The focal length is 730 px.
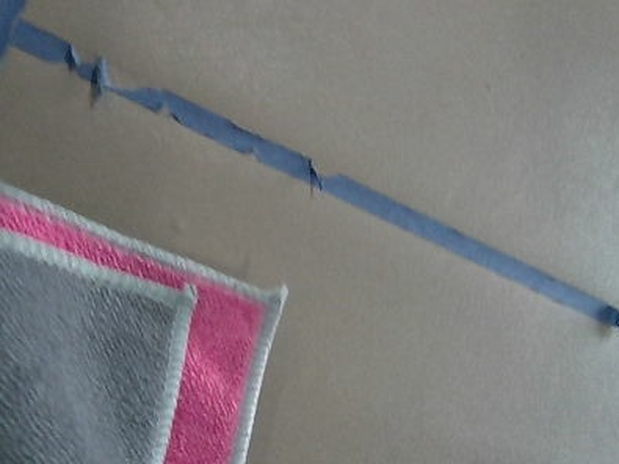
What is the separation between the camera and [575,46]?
0.386 metres

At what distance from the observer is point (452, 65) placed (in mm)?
344

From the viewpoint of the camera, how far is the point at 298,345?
288 mm

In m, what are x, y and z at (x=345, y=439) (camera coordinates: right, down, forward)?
(0.015, 0.084, 0.294)

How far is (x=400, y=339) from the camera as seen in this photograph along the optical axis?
0.312 metres

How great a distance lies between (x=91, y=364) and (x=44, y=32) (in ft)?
0.386

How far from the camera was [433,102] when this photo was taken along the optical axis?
13.23 inches

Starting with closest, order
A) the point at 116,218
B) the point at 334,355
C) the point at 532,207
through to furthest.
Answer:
the point at 116,218, the point at 334,355, the point at 532,207

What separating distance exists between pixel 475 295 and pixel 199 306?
0.135 meters

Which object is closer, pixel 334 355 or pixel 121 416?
pixel 121 416

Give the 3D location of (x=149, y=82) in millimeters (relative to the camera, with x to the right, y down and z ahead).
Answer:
(-59, -56, 270)

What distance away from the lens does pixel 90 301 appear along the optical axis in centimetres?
23.3

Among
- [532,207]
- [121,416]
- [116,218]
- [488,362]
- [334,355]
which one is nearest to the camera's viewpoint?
[121,416]

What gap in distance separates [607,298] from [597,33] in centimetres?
13.7

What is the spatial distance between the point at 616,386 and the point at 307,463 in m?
0.179

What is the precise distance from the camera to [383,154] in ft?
1.047

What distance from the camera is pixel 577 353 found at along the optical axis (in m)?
0.363

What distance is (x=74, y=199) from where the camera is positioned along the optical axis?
0.250 m

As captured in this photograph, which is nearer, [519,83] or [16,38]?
[16,38]

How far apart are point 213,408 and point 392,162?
132 millimetres

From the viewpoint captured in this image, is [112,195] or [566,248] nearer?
[112,195]

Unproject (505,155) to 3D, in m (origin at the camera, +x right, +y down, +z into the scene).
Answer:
(0.092, -0.036, 0.354)
